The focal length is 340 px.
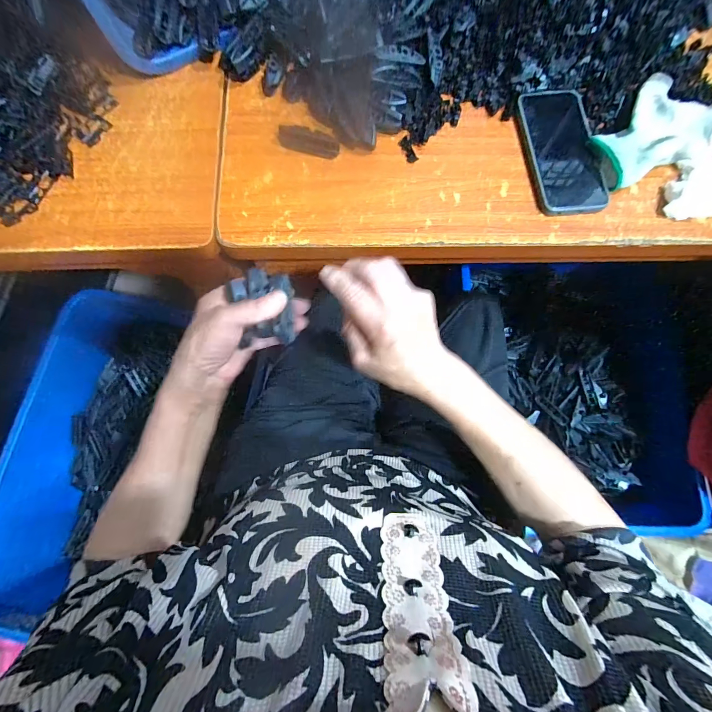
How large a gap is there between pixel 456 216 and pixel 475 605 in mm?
368

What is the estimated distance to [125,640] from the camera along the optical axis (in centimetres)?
17.7

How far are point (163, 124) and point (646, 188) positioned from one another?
0.594 m

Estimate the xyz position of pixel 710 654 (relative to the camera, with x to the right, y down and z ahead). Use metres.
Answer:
(0.214, 0.180, 0.208)

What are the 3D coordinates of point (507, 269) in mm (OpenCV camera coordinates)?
(372, -213, 845)

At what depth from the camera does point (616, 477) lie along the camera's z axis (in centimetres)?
73.8

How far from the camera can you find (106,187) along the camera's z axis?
404 mm

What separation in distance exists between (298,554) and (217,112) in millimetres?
498

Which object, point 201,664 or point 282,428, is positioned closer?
point 201,664

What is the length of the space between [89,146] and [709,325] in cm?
98.8

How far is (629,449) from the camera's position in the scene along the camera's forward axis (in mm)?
732

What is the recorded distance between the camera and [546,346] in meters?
0.752

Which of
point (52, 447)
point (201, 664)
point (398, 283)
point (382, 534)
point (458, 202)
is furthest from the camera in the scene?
point (52, 447)

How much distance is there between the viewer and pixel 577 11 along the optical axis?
1.381 ft

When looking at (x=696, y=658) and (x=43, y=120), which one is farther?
(x=43, y=120)

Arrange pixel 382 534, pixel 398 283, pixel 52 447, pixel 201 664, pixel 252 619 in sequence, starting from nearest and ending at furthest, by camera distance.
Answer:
pixel 201 664 → pixel 252 619 → pixel 382 534 → pixel 398 283 → pixel 52 447

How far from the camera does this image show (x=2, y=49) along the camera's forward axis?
40.5 cm

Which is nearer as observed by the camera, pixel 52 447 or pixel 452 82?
pixel 452 82

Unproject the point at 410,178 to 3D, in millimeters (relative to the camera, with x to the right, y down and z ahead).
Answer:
(65, -212, 409)

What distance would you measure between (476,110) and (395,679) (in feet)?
1.818

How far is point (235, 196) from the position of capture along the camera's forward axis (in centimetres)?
39.7

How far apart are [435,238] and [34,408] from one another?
2.567 ft

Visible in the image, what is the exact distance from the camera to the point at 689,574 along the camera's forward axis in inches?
26.34
